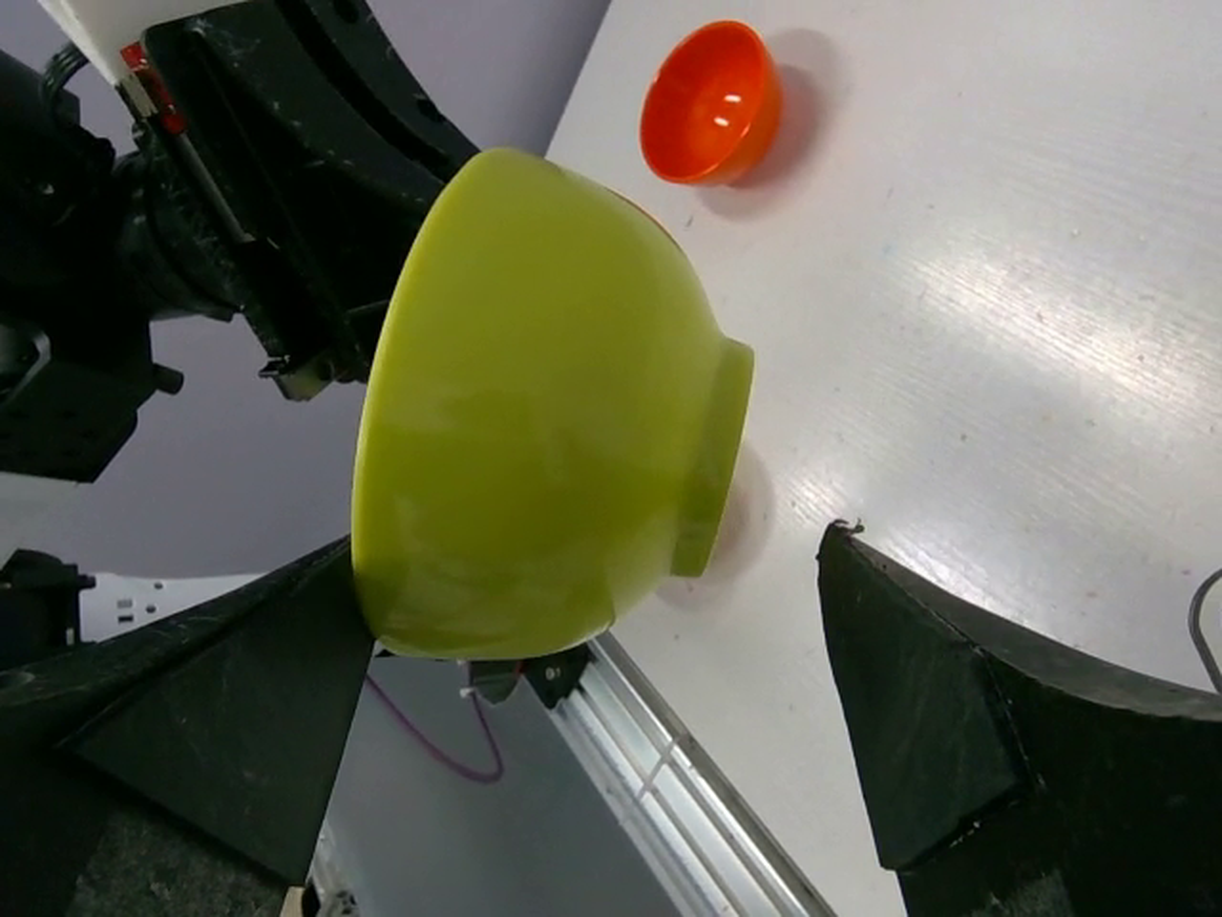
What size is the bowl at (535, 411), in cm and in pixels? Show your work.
Real span: about 9.3 cm
Edge pixels: (498, 660), (605, 189)
Apparent span = sqrt((605 - 498)^2 + (660 - 189)^2) = 483 px
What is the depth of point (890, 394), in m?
0.459
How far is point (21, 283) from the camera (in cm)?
22.8
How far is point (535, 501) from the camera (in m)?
0.121
